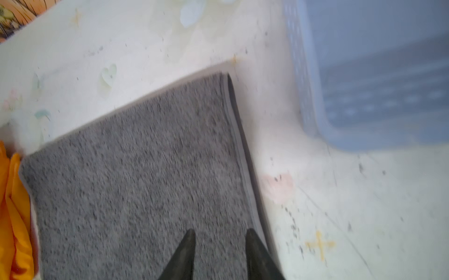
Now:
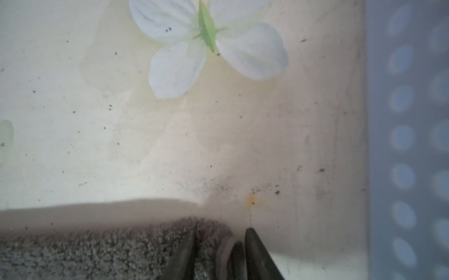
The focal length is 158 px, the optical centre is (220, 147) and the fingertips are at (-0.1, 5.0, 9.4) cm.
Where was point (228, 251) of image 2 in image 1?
[226, 83]
